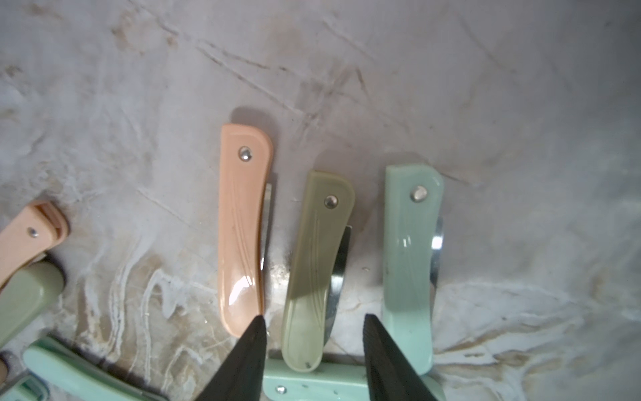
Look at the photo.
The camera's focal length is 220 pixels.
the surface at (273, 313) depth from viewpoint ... 12.2 cm.
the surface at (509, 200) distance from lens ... 9.4 cm.
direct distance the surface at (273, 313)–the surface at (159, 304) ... 6.8 cm.
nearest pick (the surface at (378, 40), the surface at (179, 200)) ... The surface at (378, 40).
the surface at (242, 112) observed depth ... 9.7 cm.
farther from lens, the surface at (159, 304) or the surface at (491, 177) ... The surface at (159, 304).
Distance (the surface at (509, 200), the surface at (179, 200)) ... 15.0 cm.
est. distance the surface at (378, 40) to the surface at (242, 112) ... 6.0 cm.
